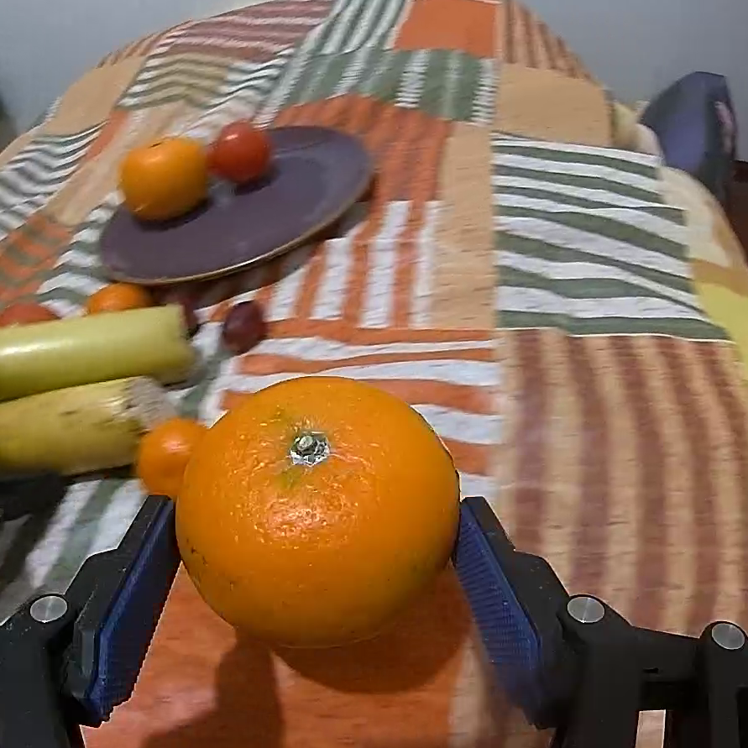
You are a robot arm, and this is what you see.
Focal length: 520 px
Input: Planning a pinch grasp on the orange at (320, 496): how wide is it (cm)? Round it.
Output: Best guess: 6 cm.
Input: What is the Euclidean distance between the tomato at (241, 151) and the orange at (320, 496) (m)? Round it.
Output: About 0.30 m apart.
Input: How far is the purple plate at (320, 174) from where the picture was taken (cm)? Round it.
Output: Approximately 33 cm.
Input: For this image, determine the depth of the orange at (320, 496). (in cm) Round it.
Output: Approximately 9 cm.
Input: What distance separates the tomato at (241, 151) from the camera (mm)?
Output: It's roughly 333 mm from the lens.
